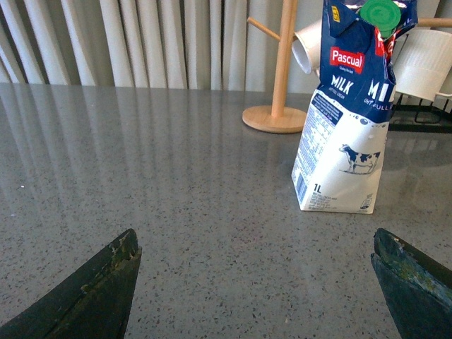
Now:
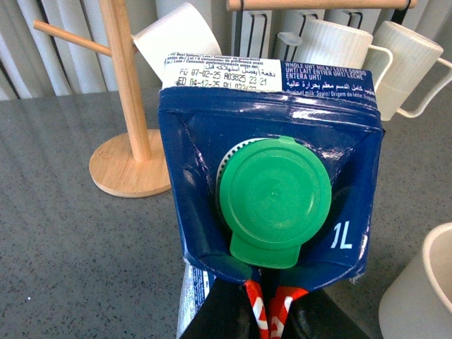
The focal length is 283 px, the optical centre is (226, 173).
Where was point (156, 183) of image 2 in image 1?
[287, 125]
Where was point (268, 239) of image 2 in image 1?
moved
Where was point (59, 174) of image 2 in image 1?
[222, 119]
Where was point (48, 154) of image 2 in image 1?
[213, 111]
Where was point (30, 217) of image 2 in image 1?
[209, 131]
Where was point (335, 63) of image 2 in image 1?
[430, 56]
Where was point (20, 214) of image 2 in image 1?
[203, 129]
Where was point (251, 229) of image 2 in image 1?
moved
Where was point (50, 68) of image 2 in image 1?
[214, 70]
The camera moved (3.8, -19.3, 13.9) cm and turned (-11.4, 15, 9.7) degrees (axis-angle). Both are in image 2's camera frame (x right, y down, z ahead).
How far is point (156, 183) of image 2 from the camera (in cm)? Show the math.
Same point in image 1: (287, 125)
Lens distortion: small
With the camera's turn undone = (287, 125) rotated by (11.4, -15, -9.7) degrees = (199, 62)
Disparity in y = 62 - 183 = -121 px
Pixels from centre = 62 - 173 = -111 px
Depth = (focal length * move down - pixels from centre * move ahead) / disparity = (283 * (-19.3) - (-111) * 13.9) / (-121) = (-5461.9 - (-1542.9)) / (-121) = -3919 / (-121) = 32.4 cm
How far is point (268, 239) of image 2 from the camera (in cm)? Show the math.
Same point in image 1: it moved, so can't triangulate
Depth by eye: about 7.5 cm
